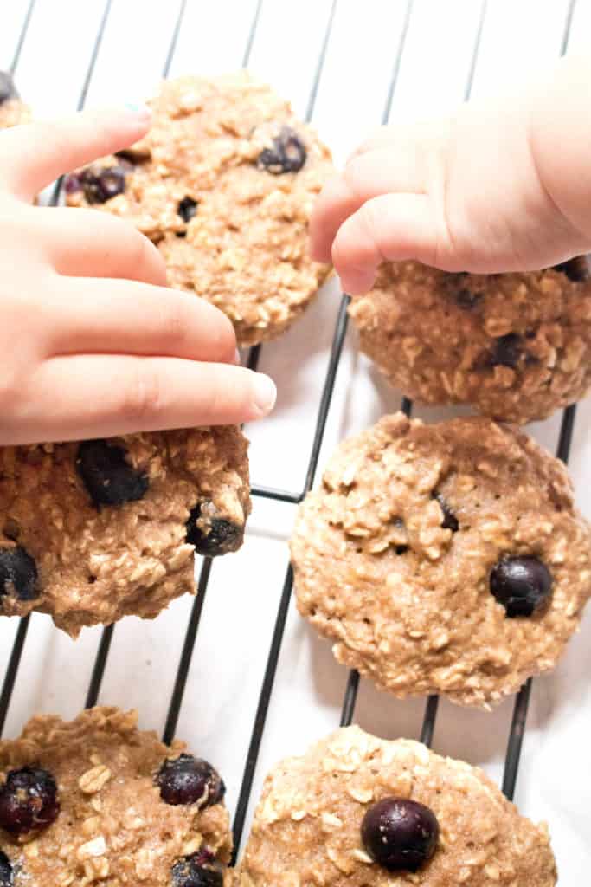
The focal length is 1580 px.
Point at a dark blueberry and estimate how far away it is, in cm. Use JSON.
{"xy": [400, 834], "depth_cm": 26.3}
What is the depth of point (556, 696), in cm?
30.0
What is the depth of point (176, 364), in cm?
24.3
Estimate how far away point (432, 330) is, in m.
0.290
